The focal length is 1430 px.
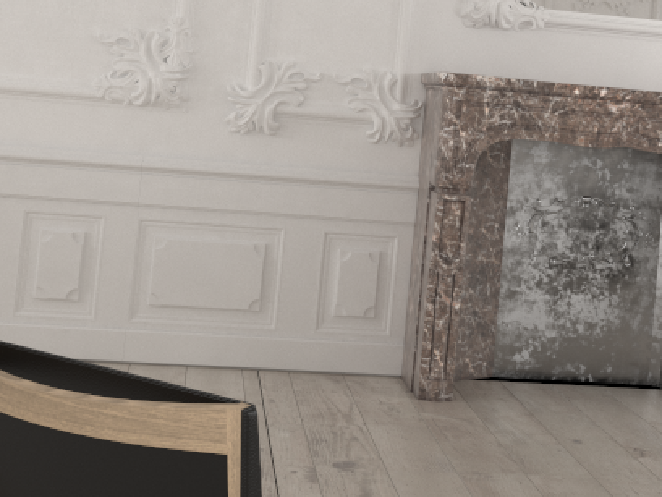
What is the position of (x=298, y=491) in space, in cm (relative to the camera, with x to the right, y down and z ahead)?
(-8, 67, 418)

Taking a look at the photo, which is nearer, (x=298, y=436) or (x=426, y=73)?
(x=298, y=436)

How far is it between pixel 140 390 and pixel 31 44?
4269 millimetres

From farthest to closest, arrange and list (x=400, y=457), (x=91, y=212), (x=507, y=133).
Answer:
(x=91, y=212) → (x=507, y=133) → (x=400, y=457)

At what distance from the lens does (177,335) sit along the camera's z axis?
5866 millimetres

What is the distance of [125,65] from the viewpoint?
5.74 m

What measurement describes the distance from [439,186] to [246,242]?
2.87 ft

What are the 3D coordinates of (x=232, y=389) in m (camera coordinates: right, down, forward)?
(-0.36, 0.51, 5.52)

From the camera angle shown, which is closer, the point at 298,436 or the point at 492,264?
the point at 298,436

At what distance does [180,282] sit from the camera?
585cm

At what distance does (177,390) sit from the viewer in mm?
1633

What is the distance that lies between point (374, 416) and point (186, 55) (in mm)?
1630

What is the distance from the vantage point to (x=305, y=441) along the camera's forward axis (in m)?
4.78

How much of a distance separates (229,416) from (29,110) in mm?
4384

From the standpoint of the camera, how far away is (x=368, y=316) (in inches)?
234

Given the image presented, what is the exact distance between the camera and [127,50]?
226 inches

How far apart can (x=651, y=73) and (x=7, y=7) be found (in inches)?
104

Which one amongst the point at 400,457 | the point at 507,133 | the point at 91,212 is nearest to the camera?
the point at 400,457

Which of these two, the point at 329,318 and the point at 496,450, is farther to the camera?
the point at 329,318

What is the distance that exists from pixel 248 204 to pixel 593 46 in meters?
1.57

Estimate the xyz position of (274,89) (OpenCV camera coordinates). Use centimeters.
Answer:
(-23, -64, 579)

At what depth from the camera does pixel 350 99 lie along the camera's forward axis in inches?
230

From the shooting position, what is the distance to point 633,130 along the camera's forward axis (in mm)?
5487
